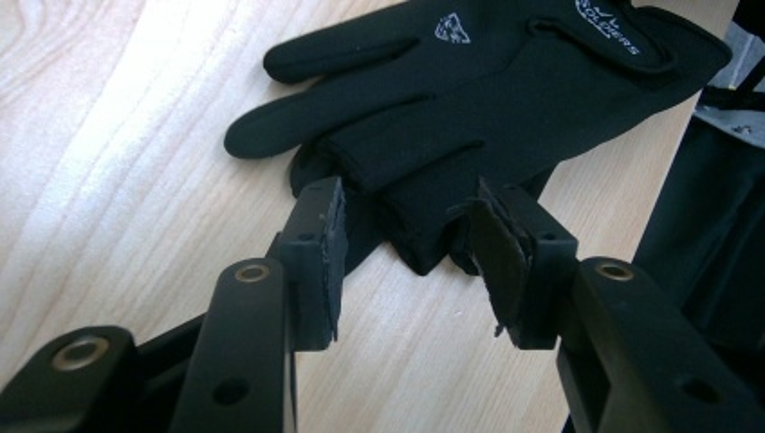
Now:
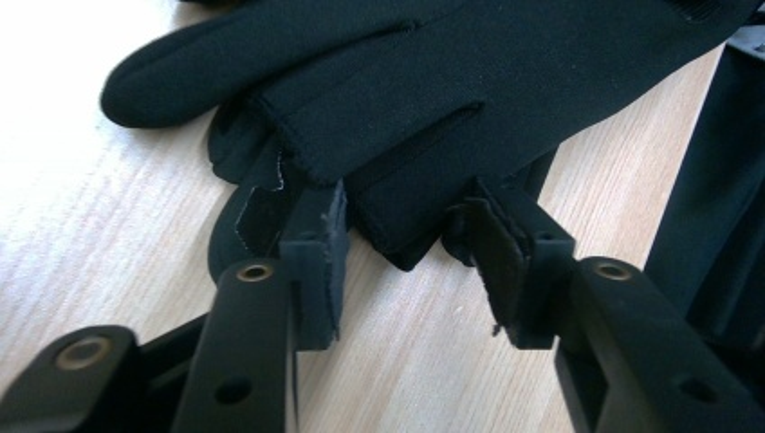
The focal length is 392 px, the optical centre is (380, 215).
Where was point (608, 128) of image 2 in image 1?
[586, 184]
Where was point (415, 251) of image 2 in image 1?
[430, 260]
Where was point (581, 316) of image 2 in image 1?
on the gripper
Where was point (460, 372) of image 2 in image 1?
[458, 364]
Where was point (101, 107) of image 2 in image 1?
[224, 144]
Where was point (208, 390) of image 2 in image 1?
on the gripper
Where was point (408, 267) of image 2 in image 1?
[423, 272]
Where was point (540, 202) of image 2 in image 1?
hidden
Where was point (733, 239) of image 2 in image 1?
[701, 283]
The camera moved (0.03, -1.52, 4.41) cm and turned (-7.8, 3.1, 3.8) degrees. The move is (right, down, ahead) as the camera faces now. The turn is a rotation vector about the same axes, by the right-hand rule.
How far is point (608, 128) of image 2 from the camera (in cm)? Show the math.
Same point in image 1: (586, 184)
Lens distortion: small
Corrected for the turn = (586, 184) rotated by (7.8, -3.1, -3.8) degrees = (560, 118)
Disparity in x = 560 − 608 = -48 px
Pixels from centre = 560 − 380 = 180 px
Depth = (focal length × move right − pixels from centre × move ahead) ÷ disparity = (392 × 0.03 − 180 × 4.41) ÷ (-48) = (11.76 − 793.8) ÷ (-48) = -782.04 ÷ (-48) = 16.3 cm
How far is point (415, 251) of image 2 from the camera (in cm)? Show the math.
Same point in image 1: (430, 260)
Lens distortion: small
Corrected for the turn = (430, 260) rotated by (7.8, -3.1, -3.8) degrees = (409, 204)
Disparity in y = 204 − 251 = -47 px
Pixels from centre = 204 − 215 = -11 px
Depth = (focal length × move down − pixels from centre × move ahead) ÷ disparity = (392 × (-1.52) − (-11) × 4.41) ÷ (-47) = (-595.84 − (-48.51)) ÷ (-47) = -547.33 ÷ (-47) = 11.6 cm
